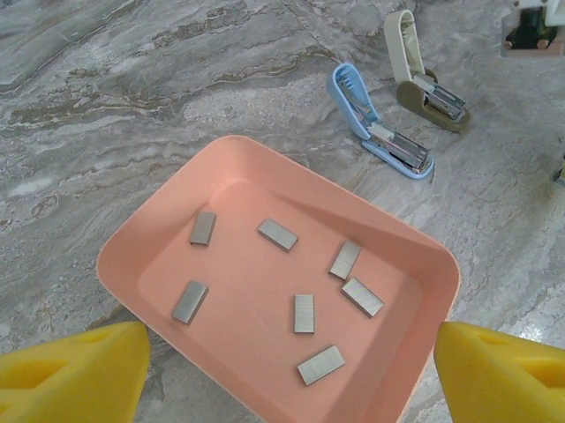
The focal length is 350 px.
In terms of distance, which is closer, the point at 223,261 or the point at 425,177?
the point at 223,261

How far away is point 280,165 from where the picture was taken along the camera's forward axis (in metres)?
0.24

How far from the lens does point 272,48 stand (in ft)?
1.19

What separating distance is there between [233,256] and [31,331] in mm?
136

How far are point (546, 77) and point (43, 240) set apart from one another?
46.9 cm

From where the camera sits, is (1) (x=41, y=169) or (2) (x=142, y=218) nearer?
(2) (x=142, y=218)

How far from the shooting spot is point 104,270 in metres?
0.20

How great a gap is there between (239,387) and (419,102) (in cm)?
26.5

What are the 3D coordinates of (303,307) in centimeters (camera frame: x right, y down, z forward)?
(1.0, 6.1, 22.1)

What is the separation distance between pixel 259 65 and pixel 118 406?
33.2cm

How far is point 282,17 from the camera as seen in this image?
1.282 ft

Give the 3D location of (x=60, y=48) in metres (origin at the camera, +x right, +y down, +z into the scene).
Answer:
(-0.241, -0.174, 0.365)

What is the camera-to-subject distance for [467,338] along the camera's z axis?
7.8 cm

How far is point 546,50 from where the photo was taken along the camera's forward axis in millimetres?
210

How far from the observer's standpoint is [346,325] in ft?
0.72

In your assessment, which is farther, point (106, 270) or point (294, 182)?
point (294, 182)

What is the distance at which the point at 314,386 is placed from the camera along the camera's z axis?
202mm

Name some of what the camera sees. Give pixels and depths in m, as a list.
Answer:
- beige stapler (424, 76): 0.299 m
- light-blue stapler (380, 131): 0.281 m
